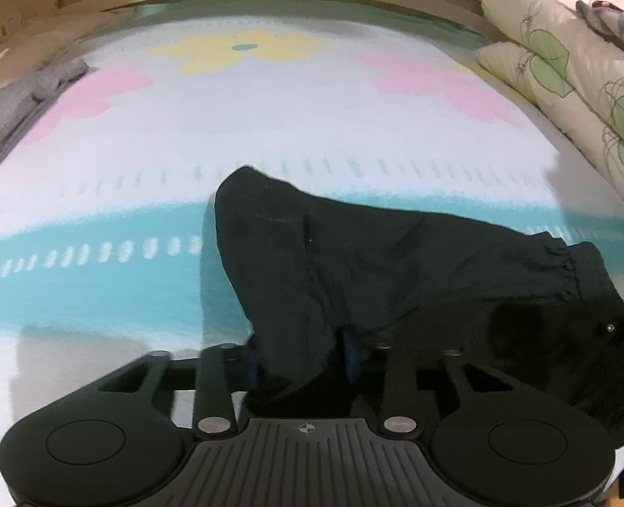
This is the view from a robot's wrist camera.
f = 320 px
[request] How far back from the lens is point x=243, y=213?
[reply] 15.5 centimetres
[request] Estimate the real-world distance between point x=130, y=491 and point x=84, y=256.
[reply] 20.1 centimetres
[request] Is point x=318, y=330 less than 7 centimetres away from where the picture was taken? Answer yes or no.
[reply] No
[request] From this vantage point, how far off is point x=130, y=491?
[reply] 3.5 centimetres
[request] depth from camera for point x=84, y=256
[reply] 18.4 centimetres
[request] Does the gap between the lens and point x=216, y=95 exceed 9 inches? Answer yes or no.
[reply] Yes
